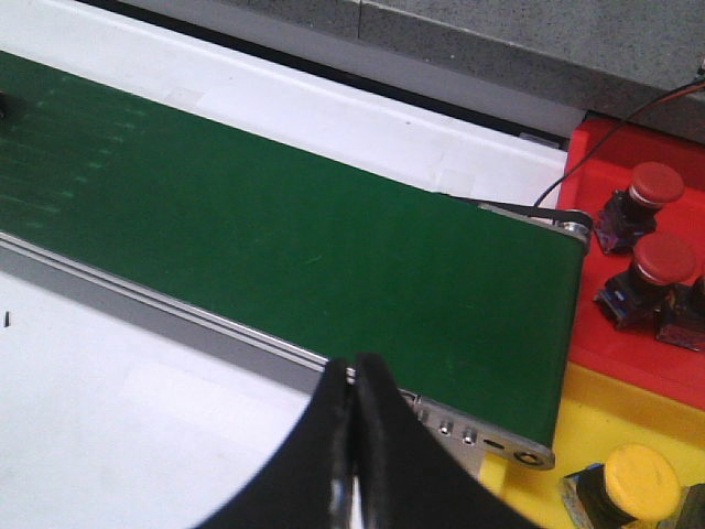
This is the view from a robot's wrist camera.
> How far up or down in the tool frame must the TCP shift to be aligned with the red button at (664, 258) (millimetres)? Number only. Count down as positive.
59
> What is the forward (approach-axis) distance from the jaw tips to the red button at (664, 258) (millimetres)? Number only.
238
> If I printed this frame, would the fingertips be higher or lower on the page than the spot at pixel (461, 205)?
Lower
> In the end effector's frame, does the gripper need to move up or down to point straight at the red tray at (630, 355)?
down
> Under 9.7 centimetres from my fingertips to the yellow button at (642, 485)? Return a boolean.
False
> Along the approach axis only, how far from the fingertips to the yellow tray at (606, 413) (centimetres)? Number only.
21.4
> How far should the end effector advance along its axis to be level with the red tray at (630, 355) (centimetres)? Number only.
25.2
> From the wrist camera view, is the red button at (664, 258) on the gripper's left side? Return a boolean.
False
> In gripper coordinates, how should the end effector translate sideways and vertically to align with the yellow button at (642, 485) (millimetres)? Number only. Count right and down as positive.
[145, 138]
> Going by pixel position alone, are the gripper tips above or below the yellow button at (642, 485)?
Above
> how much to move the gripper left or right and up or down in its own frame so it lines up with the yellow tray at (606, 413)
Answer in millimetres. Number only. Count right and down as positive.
[171, 163]
